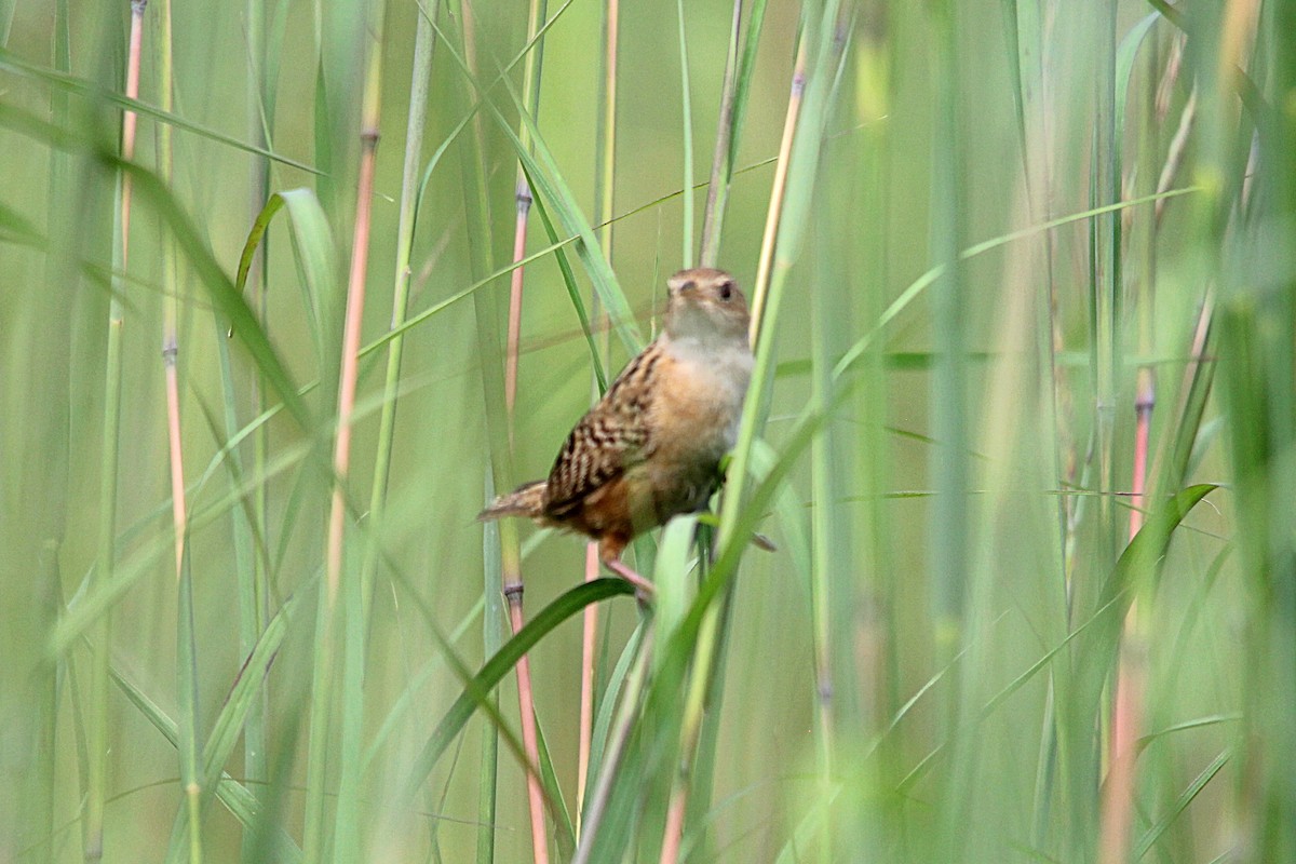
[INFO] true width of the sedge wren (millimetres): 38
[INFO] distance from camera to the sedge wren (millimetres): 544
